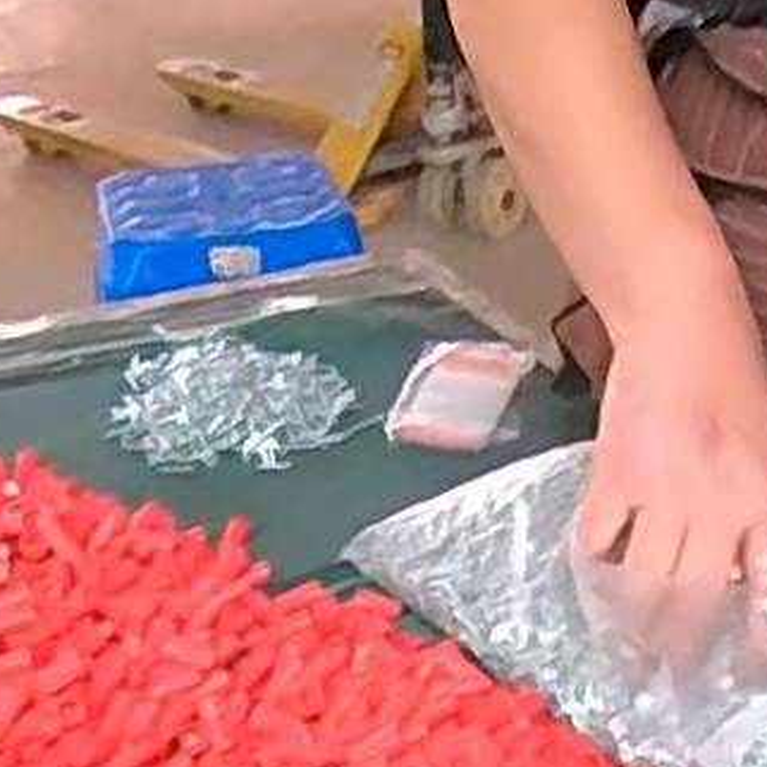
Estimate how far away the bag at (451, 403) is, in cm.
91.3
